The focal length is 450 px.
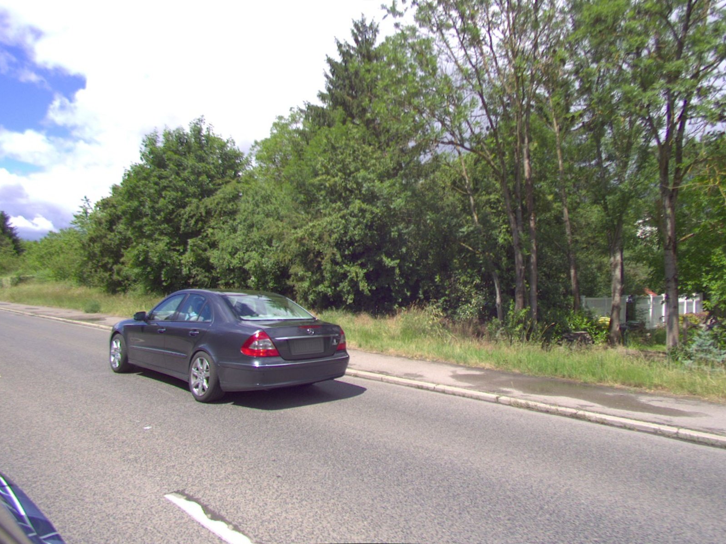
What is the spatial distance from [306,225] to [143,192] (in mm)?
12265

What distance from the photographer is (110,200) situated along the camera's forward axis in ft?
99.2

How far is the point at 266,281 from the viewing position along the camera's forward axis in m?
20.9

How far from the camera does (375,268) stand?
55.2ft

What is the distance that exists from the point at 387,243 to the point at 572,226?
53.8 feet

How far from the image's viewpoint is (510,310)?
15.7 metres

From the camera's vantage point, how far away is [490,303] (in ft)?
50.7

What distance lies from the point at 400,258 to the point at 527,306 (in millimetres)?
4648

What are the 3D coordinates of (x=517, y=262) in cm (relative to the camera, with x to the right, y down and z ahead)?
(474, -29, 1379)

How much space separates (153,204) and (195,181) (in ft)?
8.55

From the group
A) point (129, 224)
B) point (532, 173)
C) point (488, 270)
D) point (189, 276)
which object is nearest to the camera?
point (488, 270)

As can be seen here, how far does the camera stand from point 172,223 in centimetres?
2441

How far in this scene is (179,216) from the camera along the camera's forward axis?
2516cm

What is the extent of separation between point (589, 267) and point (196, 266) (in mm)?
18903

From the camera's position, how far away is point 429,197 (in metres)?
16.1

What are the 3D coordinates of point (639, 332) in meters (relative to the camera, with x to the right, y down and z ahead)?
(11.59, 2.48, 18.74)

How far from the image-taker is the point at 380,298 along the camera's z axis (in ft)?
57.5

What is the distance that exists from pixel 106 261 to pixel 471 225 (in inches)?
997

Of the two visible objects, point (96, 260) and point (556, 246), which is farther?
point (96, 260)

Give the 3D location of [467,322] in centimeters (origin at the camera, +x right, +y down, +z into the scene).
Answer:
(358, 168, 1545)

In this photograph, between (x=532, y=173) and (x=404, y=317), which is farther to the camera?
(x=532, y=173)

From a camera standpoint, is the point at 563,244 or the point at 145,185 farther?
the point at 145,185

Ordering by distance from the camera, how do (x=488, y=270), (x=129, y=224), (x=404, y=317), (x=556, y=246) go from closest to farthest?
(x=404, y=317)
(x=488, y=270)
(x=556, y=246)
(x=129, y=224)
